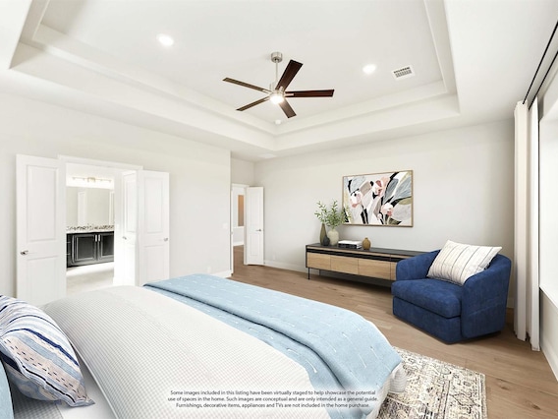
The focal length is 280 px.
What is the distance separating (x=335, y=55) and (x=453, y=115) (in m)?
1.86

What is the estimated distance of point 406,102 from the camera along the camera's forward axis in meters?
3.91

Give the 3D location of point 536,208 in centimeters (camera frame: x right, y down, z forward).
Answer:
(244, -1, 274)

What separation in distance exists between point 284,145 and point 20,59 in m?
3.80

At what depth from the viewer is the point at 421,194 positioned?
4519 millimetres

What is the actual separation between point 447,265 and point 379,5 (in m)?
2.74

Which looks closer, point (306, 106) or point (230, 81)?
point (230, 81)

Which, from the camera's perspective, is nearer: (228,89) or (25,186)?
(25,186)

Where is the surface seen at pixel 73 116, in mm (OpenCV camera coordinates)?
(-2590, -1167, 3496)

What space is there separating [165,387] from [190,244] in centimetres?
411

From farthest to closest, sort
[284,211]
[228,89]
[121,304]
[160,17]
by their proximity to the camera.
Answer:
1. [284,211]
2. [228,89]
3. [160,17]
4. [121,304]

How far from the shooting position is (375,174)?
4924 mm

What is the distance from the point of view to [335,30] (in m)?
2.62

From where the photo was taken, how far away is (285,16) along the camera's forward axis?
94.7 inches

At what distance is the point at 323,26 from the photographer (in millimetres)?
2554

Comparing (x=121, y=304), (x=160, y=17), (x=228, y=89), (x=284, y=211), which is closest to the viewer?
(x=121, y=304)

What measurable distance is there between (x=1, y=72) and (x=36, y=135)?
2.64ft

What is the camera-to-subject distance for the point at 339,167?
5.42 m

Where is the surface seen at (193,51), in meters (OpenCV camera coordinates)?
(-0.89, -1.63, 2.91)

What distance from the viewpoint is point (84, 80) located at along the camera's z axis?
2.99 meters

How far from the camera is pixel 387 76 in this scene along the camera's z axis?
3477 mm

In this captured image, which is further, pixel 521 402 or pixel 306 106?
pixel 306 106

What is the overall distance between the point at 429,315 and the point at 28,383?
10.4 feet
